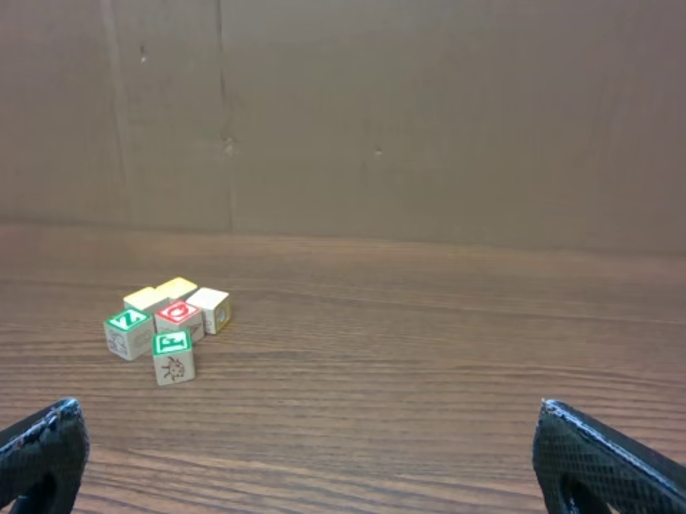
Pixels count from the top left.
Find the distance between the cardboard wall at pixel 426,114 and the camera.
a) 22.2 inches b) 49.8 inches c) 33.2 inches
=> a)
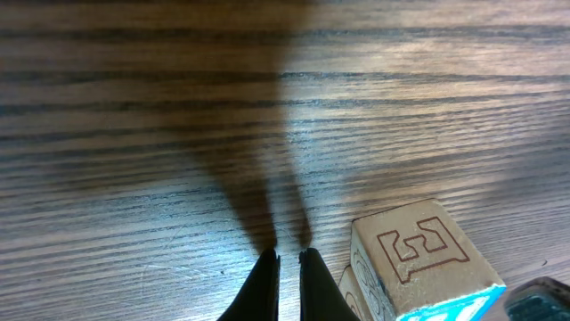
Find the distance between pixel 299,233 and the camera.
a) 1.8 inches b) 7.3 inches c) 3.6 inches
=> c)
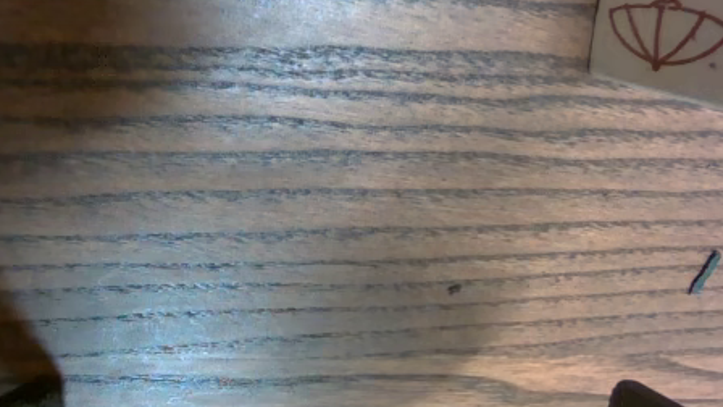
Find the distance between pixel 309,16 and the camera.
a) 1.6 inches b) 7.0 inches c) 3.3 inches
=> c)
